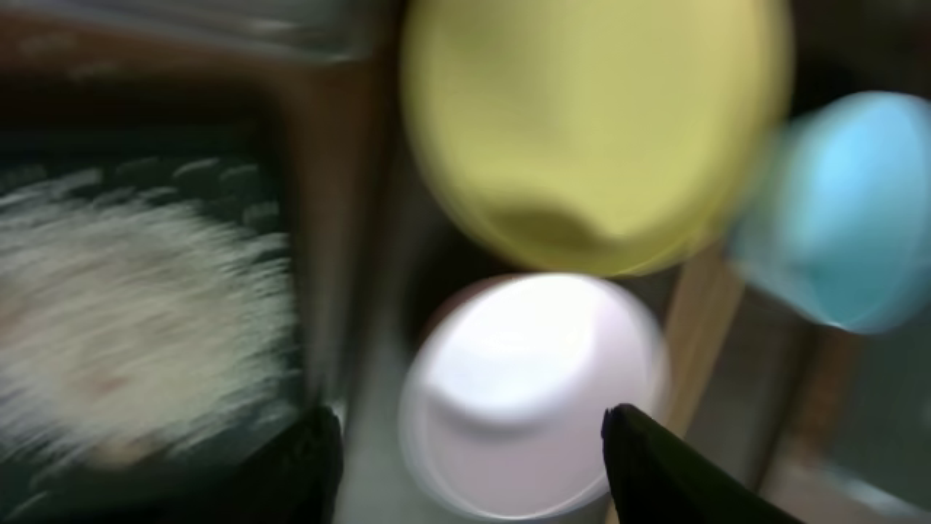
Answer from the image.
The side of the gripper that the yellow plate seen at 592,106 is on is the right.
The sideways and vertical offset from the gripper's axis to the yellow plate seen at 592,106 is 63 mm to the right and 38 mm up.
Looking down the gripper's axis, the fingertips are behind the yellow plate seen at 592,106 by 177 mm.
